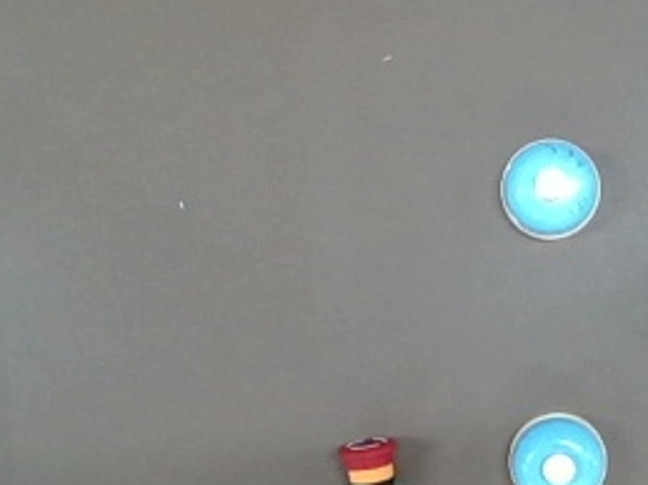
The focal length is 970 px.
(1) Give an estimate of the distance between point 361,378 and point 386,301.
Options: 32 mm | 92 mm | 54 mm | 156 mm
Solution: 54 mm
(2) How far apart are point 163,331 and point 311,93 in real space, point to point?
Options: 18 mm | 85 mm | 186 mm | 39 mm
Solution: 186 mm
(3) Work out how far point 311,93 is from the camera's viewpoint.
Options: 2552 mm | 665 mm | 340 mm | 1303 mm
Solution: 665 mm
